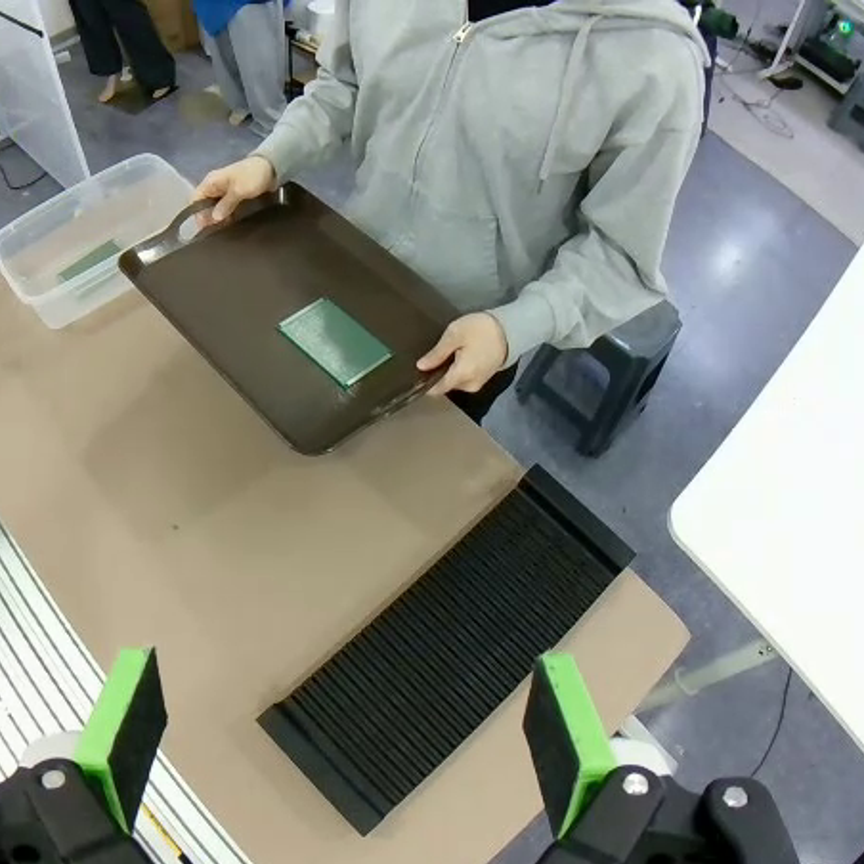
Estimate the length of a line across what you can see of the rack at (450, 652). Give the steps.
Real size ≈ 17.5 cm
Edge pixels: (402, 594), (502, 700)
Size in pixels = √((502 − 402)² + (700 − 594)²) = 146 px
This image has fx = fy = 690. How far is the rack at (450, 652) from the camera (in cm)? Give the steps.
Distance = focal length × real size / size in pixels = 690 × 17.5 / 146 = 82.7 cm
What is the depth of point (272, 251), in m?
0.86
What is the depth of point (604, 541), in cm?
82.5
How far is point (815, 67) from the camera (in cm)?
298.8
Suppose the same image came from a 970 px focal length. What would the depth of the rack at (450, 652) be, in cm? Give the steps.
Distance = focal length × real size / size in pixels = 970 × 17.5 / 146 = 116.3 cm
